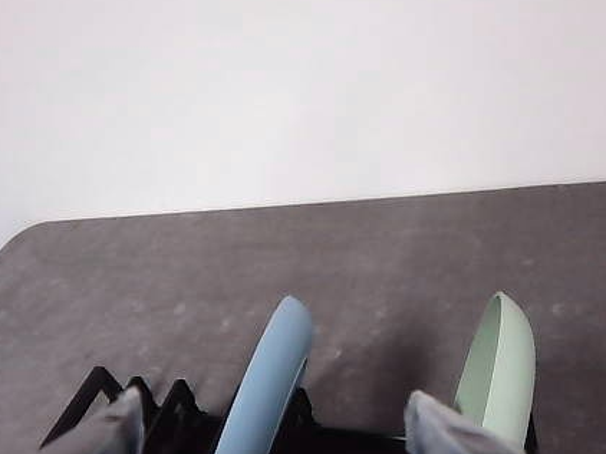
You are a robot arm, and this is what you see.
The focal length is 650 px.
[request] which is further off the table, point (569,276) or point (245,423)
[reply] The one that's higher is point (245,423).
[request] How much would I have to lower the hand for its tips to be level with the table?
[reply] The fingertips are 360 mm off the table.
